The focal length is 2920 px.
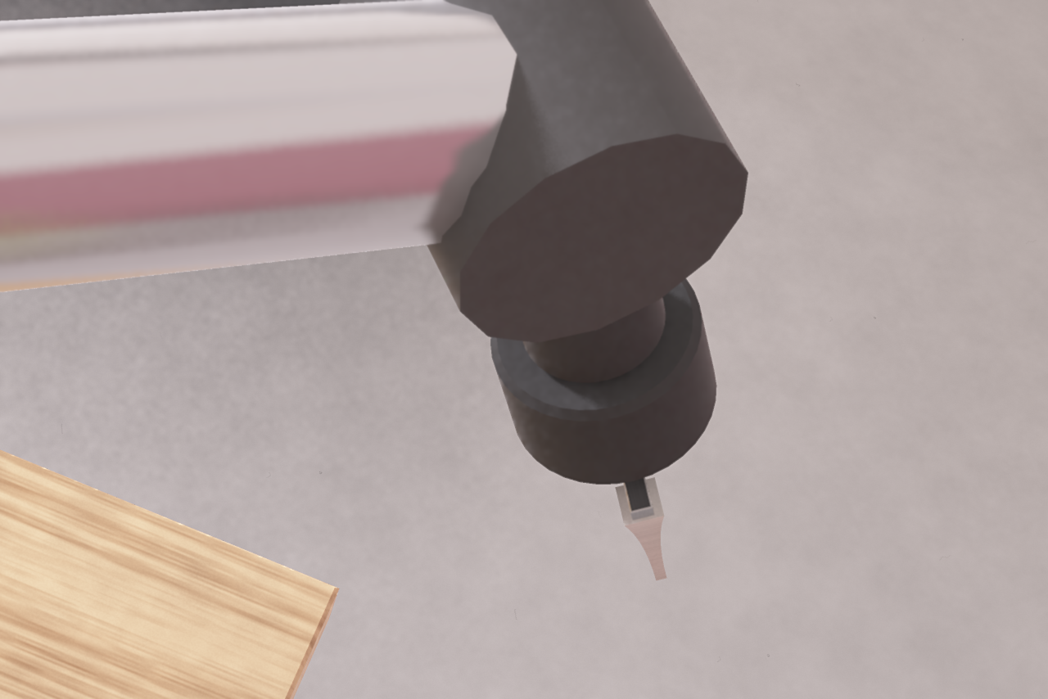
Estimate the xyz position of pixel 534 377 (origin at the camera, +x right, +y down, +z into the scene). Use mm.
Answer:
(4, 10, 1046)

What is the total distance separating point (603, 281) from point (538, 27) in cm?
8.9

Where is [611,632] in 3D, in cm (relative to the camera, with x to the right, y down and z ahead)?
(6.8, 22.1, 227.8)

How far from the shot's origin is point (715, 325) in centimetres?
249.6

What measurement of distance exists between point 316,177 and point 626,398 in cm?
21.1

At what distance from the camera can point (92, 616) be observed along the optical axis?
127.2cm

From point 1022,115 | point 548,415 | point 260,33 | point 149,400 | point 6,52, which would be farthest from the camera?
point 1022,115

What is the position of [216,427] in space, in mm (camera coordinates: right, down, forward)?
(-243, 62, 2308)

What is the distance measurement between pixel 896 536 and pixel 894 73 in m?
0.534

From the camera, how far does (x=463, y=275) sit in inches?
35.81

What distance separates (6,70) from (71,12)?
1766mm

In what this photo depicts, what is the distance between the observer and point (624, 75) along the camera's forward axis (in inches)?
35.61

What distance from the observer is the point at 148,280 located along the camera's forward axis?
2.381m

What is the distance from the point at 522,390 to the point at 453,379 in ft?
4.430

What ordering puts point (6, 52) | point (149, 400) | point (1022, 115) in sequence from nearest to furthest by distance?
point (6, 52)
point (149, 400)
point (1022, 115)

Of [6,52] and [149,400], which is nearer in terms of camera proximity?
[6,52]

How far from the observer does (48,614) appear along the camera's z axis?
1.268 metres

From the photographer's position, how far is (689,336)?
41.11 inches

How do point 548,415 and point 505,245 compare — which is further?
point 548,415

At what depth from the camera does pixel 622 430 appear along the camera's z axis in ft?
3.415

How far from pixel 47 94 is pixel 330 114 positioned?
0.300 feet

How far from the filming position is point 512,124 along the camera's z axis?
0.896 metres
